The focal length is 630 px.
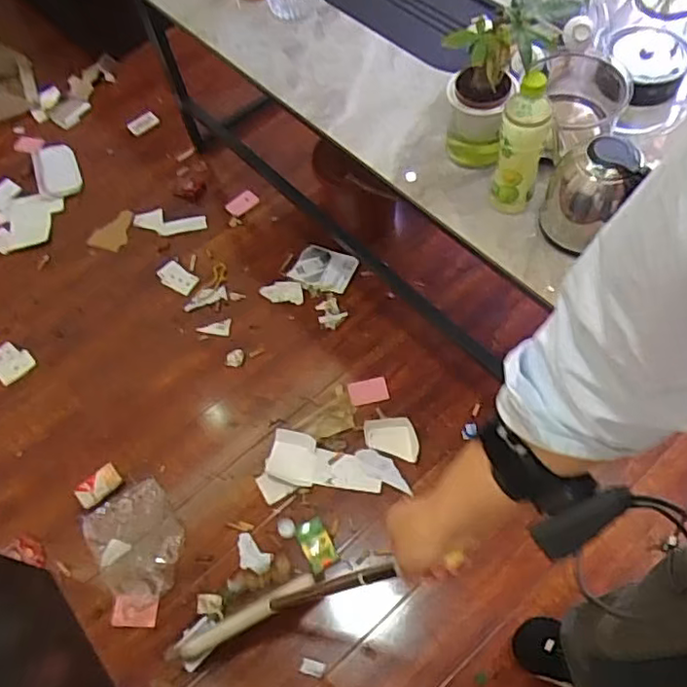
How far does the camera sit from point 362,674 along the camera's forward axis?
3.536 ft

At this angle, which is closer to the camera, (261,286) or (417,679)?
(417,679)

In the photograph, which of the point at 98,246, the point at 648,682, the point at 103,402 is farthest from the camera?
the point at 98,246

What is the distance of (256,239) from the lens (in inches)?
60.77

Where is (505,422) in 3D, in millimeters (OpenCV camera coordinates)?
(111, 54, 430)

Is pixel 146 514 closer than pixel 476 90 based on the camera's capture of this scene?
No

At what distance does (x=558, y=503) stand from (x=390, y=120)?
753 millimetres

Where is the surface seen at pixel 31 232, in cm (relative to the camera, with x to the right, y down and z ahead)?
(-79.0, -28.3, 158.9)

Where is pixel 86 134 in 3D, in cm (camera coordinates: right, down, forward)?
(-69.6, -56.4, 168.9)

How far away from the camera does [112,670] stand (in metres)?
1.11

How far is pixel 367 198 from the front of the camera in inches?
53.98

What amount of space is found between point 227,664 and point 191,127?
1191 mm

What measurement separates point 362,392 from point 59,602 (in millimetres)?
693

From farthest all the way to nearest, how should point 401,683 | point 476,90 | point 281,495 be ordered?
point 281,495
point 401,683
point 476,90

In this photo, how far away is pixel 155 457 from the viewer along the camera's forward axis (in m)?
1.29

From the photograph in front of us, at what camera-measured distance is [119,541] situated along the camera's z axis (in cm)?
120.9

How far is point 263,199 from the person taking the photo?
5.133 feet

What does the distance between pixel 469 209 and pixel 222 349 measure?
680 mm

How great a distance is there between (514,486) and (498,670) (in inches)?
30.47

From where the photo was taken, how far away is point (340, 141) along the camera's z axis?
3.361 feet

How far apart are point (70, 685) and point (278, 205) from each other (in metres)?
1.09

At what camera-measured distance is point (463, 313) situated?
54.06 inches
